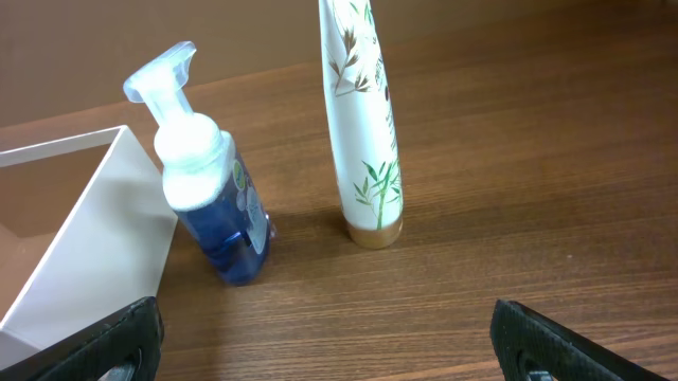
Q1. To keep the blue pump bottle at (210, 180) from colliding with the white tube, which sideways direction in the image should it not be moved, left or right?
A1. right

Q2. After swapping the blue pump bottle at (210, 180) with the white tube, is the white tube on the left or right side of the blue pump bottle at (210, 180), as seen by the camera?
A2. left

